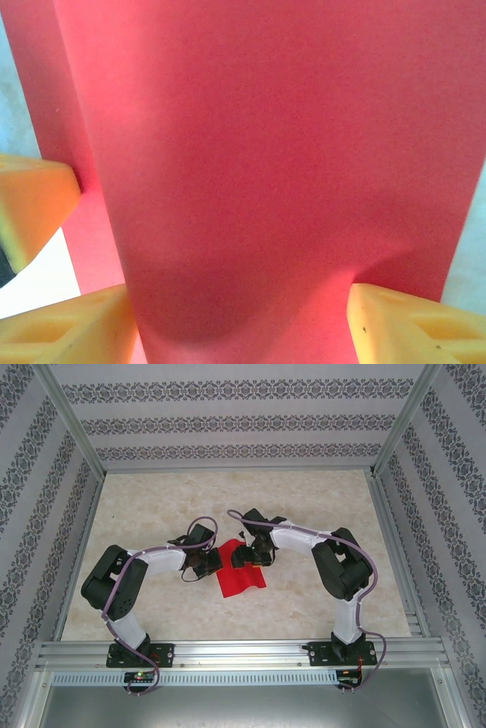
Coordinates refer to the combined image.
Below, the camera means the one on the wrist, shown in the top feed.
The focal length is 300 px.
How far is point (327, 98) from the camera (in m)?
0.071
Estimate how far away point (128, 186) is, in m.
0.079
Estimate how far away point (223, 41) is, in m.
0.067
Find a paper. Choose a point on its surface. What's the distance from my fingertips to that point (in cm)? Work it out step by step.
Where the fingertips would meet: pixel (245, 297), depth: about 9.3 cm
Paper: pixel (266, 152), depth: about 7.6 cm
Ahead = object depth - fingertip depth = 7.6 - 9.3 = -1.7 cm
Right of the fingertips: about 0.5 cm
Down from the fingertips: about -4.4 cm
Distance = sqrt(ahead^2 + right^2 + down^2) = sqrt((-1.7)^2 + 0.5^2 + (-4.4)^2) = 4.7 cm
